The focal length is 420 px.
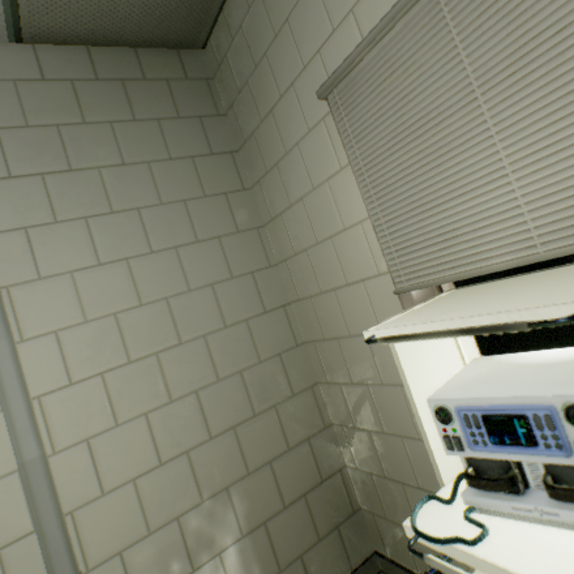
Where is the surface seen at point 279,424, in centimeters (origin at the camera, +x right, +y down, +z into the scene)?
(-3, 75, 242)

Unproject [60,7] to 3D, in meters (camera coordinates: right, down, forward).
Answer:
(-1.07, -1.33, 1.95)

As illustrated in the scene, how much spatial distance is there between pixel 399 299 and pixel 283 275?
0.98 metres

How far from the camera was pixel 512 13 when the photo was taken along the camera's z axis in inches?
38.7

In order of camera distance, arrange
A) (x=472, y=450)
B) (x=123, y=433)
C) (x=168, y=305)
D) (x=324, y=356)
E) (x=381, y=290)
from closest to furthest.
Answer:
(x=472, y=450) → (x=381, y=290) → (x=123, y=433) → (x=168, y=305) → (x=324, y=356)

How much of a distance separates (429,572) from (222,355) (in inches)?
59.1

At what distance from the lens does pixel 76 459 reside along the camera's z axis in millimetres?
1989

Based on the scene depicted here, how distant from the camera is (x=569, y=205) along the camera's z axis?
1020mm

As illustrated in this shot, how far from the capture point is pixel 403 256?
5.21 feet

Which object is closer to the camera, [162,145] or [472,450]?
[472,450]

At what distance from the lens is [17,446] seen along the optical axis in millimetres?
1874

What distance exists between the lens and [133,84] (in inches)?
92.6

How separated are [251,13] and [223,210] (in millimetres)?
1061

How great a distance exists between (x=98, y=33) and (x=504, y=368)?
8.13 feet

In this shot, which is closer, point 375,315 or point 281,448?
point 375,315

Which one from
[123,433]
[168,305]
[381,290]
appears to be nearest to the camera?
[381,290]

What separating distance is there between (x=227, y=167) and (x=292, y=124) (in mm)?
644

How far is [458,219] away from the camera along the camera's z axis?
132 centimetres

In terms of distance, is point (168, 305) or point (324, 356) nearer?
point (168, 305)

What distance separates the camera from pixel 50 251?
2.06m

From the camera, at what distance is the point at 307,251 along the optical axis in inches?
88.3

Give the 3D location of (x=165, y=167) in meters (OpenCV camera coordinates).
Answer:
(-0.68, -0.68, 2.36)

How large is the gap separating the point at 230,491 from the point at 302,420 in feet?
1.66
